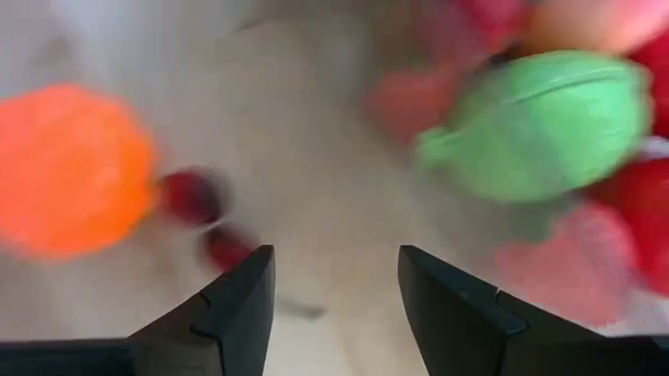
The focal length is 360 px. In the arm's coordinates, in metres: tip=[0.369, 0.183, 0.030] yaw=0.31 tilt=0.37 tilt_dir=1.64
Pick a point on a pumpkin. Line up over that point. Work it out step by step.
Pumpkin: pixel (58, 167)
Going straight down, the gripper lands at: (329, 245)
Error right in the image ≈ -0.082 m
Error up in the image ≈ 0.027 m
Image right, in the arm's axes = (cos(yaw), sin(yaw)) = (cos(0.31), sin(0.31)) = (0.952, 0.305)
Image up, in the arm's axes = (-sin(yaw), cos(yaw)) = (-0.305, 0.952)
Move = error right * image right + error up * image up = -0.082 * (0.952, 0.305) + 0.027 * (-0.305, 0.952) = (-0.086, 0.001) m
Target = tip + move = (0.369, 0.183) + (-0.086, 0.001) = (0.283, 0.184) m
Distance to move = sqrt((-0.086)^2 + 0.001^2) = 0.086 m
Lined up already (within 0.02 m)? 0.086 >= 0.02, so no
